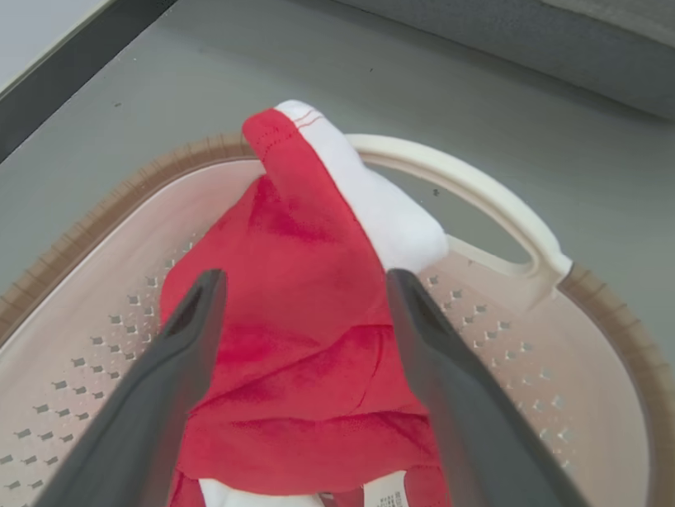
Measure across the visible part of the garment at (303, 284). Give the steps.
Actual span ~ 16.3 cm
Edge pixels: (300, 103), (307, 493)
Span in the image = sqrt((307 - 300)**2 + (493 - 103)**2) = 390 px
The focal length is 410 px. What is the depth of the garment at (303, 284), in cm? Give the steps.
Distance = focal length * actual span / span in the image = 410 * 16.3 / 390 = 17.1 cm
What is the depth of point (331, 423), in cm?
17.8
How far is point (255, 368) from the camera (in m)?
0.157
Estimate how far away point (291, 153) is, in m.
0.148
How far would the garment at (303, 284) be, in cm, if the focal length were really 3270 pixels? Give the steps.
Distance = focal length * actual span / span in the image = 3270 * 16.3 / 390 = 136.7 cm
